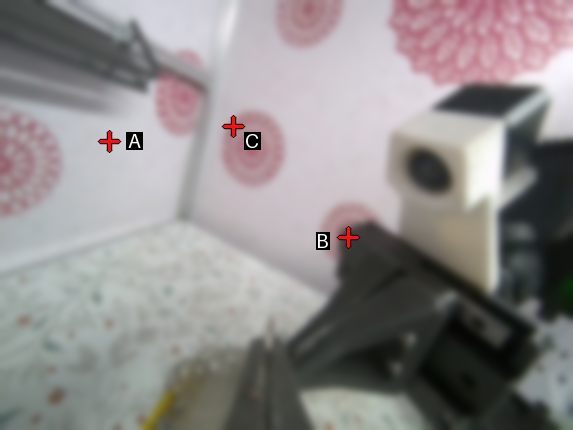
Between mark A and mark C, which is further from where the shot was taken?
mark C

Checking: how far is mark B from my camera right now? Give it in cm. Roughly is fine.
17 cm

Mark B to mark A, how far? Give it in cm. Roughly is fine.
56 cm

